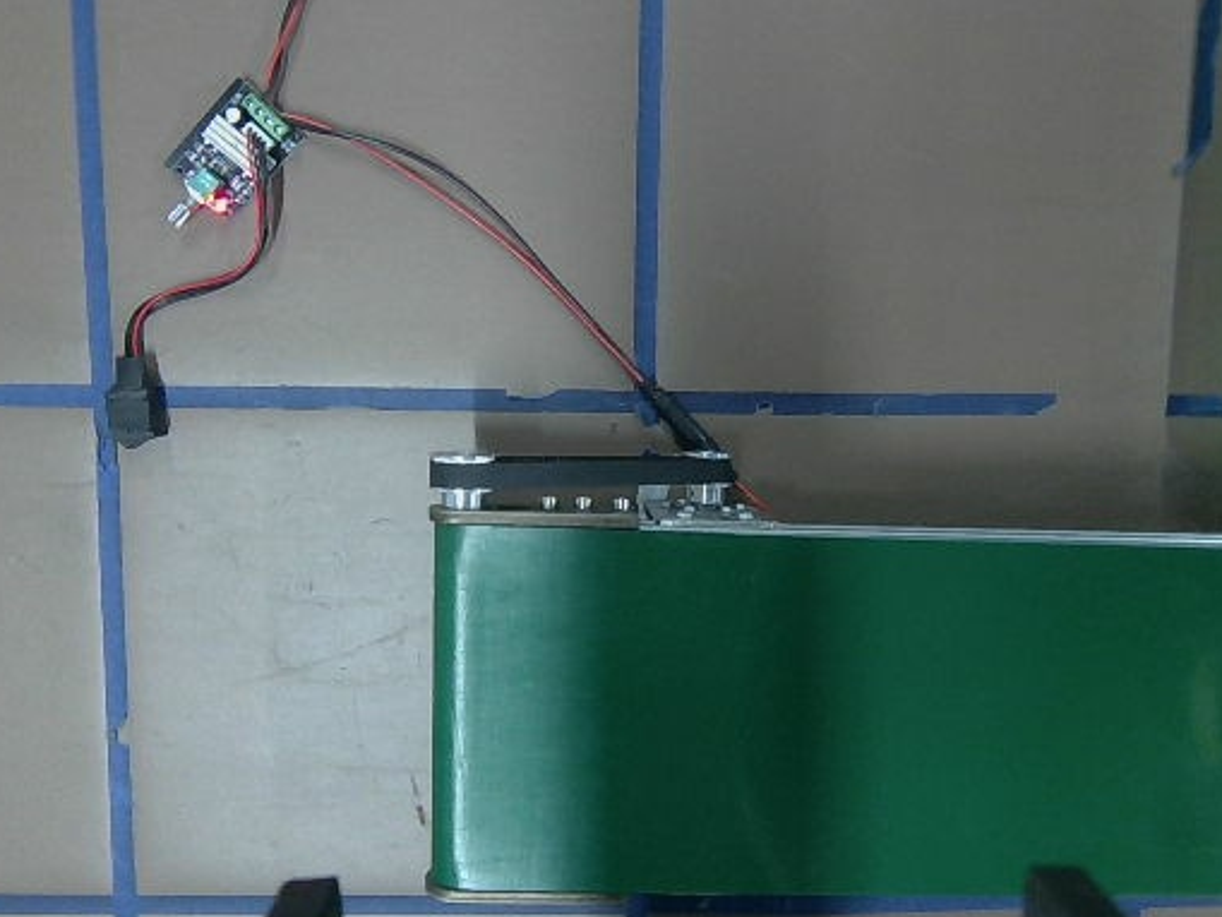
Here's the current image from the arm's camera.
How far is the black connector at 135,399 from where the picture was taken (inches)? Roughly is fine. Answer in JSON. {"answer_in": 19}
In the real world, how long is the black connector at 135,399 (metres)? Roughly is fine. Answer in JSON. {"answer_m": 0.04}
